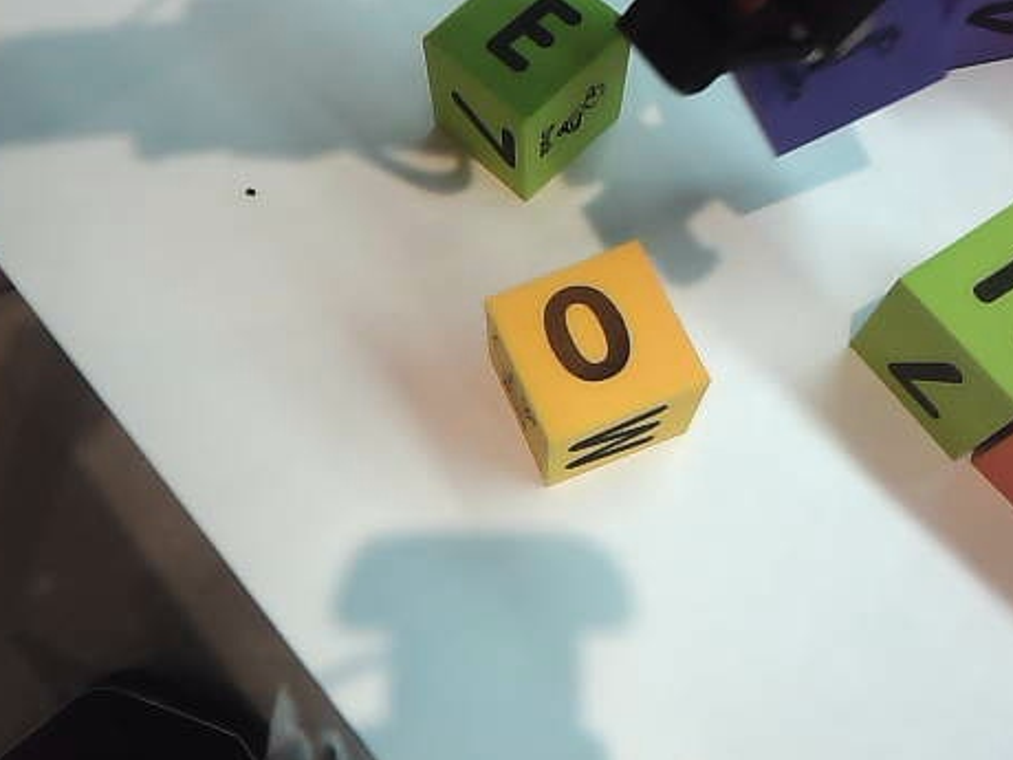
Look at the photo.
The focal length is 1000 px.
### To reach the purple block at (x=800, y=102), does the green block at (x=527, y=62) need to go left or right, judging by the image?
right

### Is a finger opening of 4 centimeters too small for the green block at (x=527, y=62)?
Yes.

